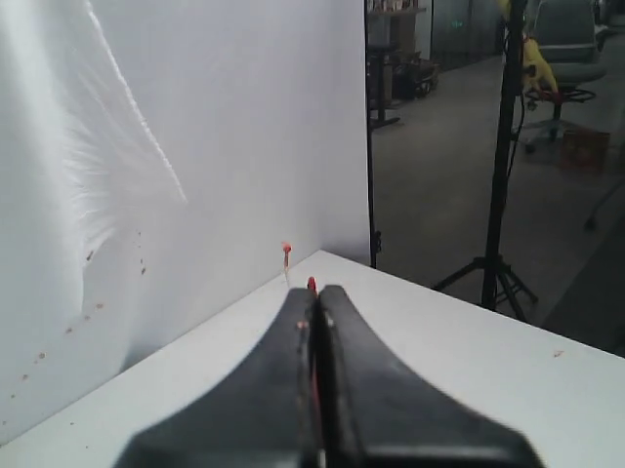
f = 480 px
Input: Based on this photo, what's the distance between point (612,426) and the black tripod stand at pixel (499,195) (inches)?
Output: 37.9 inches
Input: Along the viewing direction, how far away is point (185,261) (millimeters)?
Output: 715 millimeters
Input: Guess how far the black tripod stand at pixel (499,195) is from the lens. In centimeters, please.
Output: 143.1 centimeters
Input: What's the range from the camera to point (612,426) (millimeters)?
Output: 541 millimeters
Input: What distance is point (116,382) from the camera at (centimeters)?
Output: 67.5 centimeters
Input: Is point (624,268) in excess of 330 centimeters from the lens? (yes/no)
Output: no
